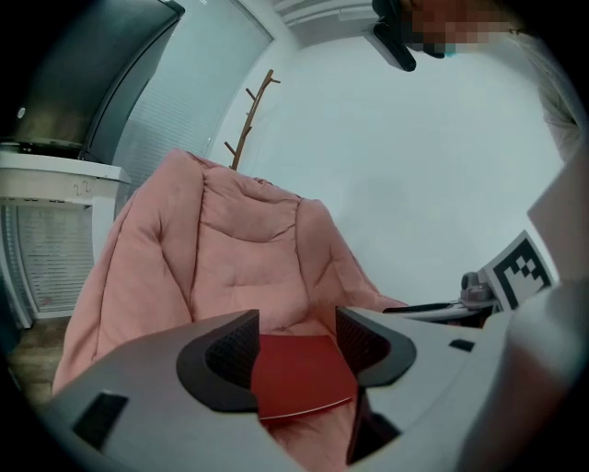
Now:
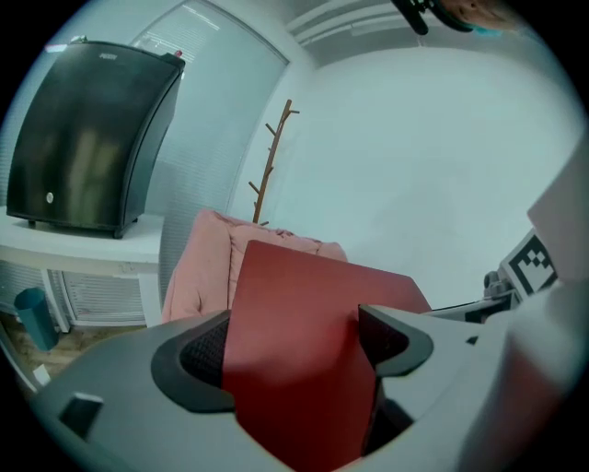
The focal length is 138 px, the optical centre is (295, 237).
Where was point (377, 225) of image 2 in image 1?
[357, 179]
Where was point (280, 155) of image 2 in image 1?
[257, 122]
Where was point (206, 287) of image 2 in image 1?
[171, 213]
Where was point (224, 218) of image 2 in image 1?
[197, 159]
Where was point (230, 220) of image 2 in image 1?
[204, 162]
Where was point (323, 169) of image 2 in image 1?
[302, 133]
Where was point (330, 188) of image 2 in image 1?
[309, 149]
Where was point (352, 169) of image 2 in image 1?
[331, 131]
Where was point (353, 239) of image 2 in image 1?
[334, 194]
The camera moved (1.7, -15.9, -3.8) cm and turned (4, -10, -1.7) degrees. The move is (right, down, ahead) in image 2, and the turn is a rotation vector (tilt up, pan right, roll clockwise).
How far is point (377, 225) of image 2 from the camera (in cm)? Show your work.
In image 1: (357, 179)
Lens distortion: too large to triangulate
Depth ≈ 56.6 cm
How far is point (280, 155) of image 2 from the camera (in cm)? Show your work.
In image 1: (257, 122)
Lens distortion: too large to triangulate
Depth ≈ 105.2 cm
